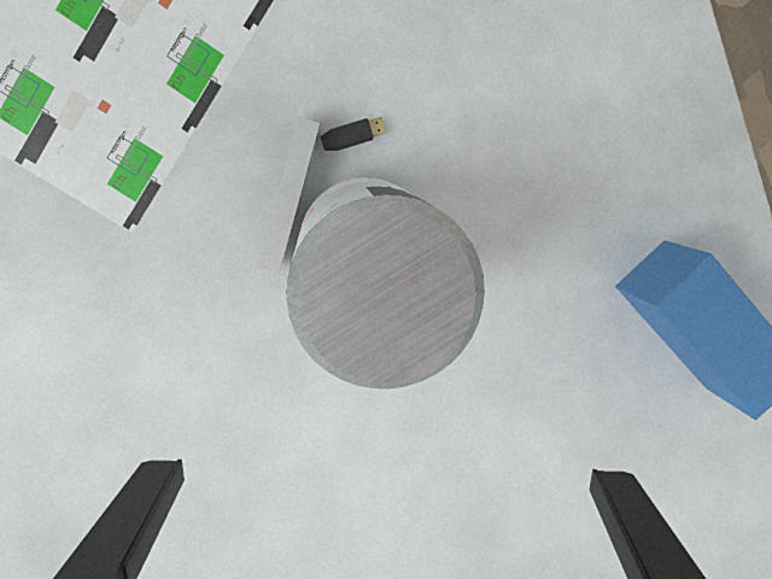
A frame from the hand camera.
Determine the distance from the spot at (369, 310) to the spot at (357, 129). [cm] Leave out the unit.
12.9
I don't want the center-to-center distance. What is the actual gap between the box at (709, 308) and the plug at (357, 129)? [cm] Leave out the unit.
14.9
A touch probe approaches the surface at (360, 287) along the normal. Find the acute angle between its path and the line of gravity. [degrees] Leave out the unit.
0
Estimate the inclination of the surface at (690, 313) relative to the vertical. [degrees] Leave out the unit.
90
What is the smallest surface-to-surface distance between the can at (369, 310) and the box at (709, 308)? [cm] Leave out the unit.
10.5
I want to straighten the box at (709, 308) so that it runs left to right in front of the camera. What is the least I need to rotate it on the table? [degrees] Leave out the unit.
46
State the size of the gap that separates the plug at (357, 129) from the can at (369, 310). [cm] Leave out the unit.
1.5
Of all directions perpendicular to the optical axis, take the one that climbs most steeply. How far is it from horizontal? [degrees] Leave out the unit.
14
